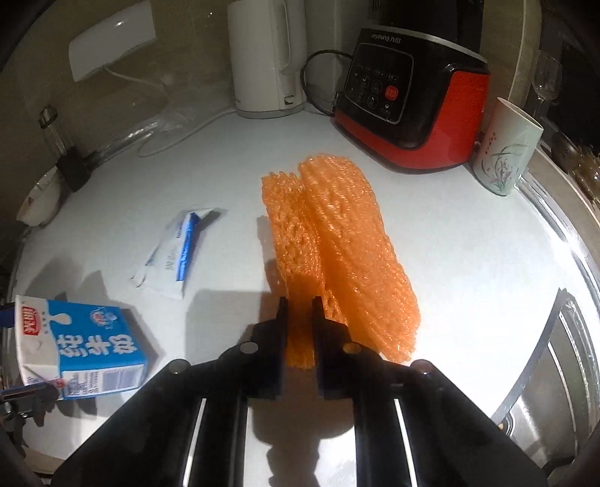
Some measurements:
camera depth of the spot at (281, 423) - 12.7 centimetres
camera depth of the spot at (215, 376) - 6.3 centimetres
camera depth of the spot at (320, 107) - 39.2 centimetres
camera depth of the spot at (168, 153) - 34.5 centimetres
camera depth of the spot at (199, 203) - 25.6 centimetres
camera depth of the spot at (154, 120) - 39.2 centimetres
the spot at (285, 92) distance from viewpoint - 34.9 centimetres
